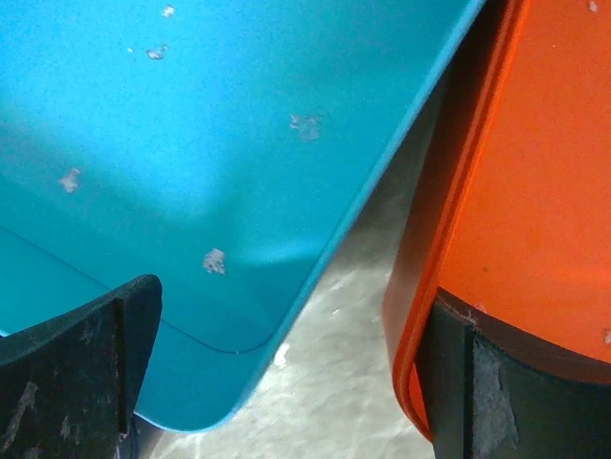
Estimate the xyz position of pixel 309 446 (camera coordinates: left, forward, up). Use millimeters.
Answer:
(-1, 195, -94)

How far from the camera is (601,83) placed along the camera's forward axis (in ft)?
0.497

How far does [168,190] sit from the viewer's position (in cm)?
17.8

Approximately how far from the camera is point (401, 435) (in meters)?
0.190

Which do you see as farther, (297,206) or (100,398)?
(297,206)

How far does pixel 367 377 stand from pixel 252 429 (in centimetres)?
5.6

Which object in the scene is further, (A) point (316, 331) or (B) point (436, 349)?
(A) point (316, 331)

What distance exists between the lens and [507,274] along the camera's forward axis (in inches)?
6.57

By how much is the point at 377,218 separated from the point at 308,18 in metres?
0.076

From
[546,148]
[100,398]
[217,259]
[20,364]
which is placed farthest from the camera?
[217,259]

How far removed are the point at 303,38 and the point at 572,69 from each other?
0.300ft

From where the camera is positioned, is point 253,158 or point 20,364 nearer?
point 20,364

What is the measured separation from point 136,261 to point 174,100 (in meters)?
0.067

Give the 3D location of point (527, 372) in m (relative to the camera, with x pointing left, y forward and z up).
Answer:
(-0.034, 0.070, -0.022)

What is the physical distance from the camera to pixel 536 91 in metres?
0.154

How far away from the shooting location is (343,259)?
0.178m

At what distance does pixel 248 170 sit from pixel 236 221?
0.067 ft

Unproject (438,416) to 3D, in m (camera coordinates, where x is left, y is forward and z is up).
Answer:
(-0.033, 0.113, -0.046)

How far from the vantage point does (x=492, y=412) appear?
8.2cm

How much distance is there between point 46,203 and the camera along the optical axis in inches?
7.33

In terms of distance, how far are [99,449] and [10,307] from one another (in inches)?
3.67

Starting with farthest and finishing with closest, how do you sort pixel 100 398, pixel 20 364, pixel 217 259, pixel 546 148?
pixel 217 259
pixel 546 148
pixel 100 398
pixel 20 364

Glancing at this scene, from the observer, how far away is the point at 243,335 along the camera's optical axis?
7.21 inches
